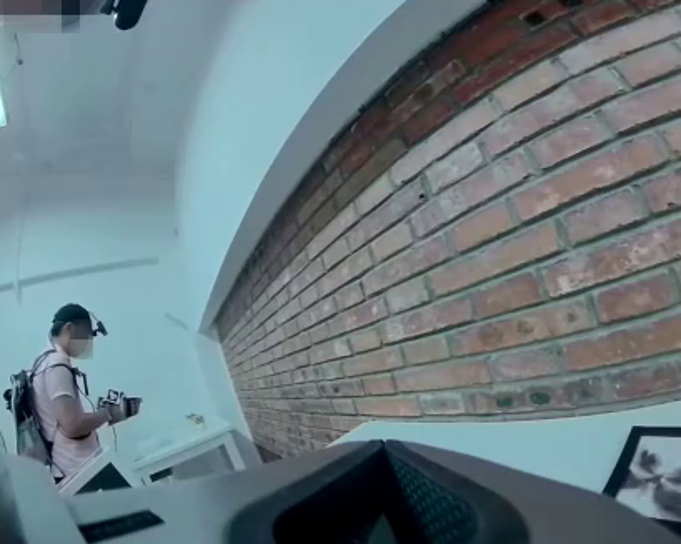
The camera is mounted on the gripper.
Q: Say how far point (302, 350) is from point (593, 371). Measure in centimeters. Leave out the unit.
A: 80.4
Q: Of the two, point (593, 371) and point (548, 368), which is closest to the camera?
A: point (593, 371)
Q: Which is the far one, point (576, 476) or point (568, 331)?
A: point (568, 331)
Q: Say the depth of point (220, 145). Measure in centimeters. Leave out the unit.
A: 97.8
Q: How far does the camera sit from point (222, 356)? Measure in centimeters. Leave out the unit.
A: 189.7
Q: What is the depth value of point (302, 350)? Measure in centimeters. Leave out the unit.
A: 84.7
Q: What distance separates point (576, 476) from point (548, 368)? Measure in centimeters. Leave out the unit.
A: 17.1
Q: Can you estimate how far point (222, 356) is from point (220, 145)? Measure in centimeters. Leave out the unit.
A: 155.1
